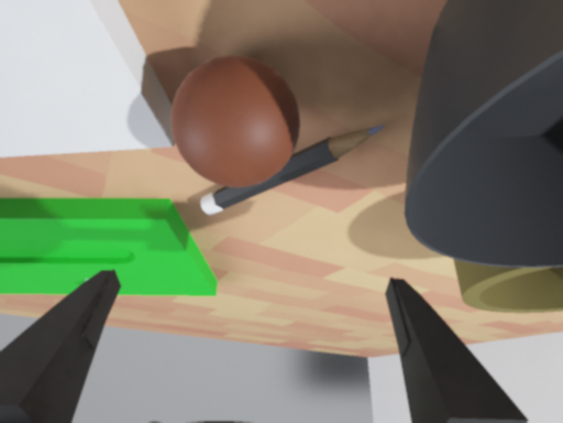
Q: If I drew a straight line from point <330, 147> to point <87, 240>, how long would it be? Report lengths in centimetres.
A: 17
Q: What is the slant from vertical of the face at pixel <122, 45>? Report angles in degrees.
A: 1
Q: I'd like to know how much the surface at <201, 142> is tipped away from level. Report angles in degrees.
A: 37
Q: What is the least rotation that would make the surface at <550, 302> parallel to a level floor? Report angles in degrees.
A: 90
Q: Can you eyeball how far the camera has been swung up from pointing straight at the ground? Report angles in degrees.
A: 61
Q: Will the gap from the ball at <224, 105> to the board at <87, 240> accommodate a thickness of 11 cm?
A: No.
